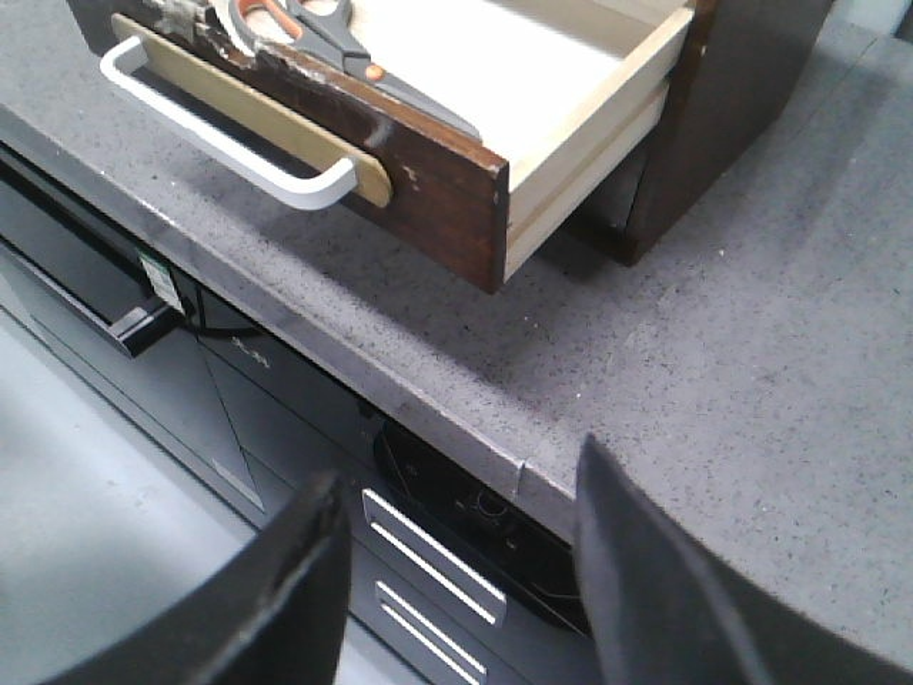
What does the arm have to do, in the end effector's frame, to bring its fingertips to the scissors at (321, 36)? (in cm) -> 8.5 cm left, 8.5 cm up and 36.3 cm forward
